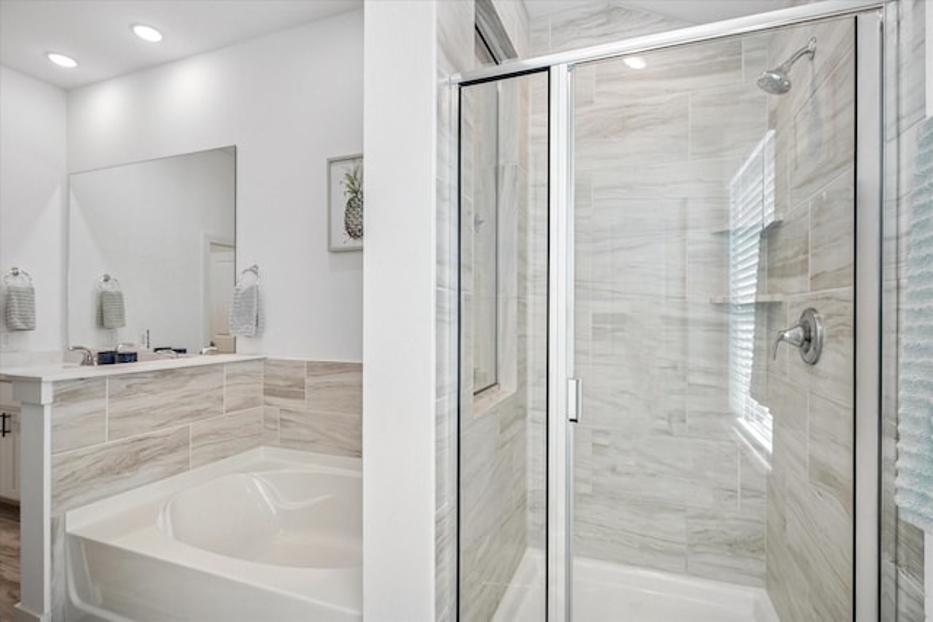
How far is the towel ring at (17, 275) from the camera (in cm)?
312.5
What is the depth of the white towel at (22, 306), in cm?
308.6
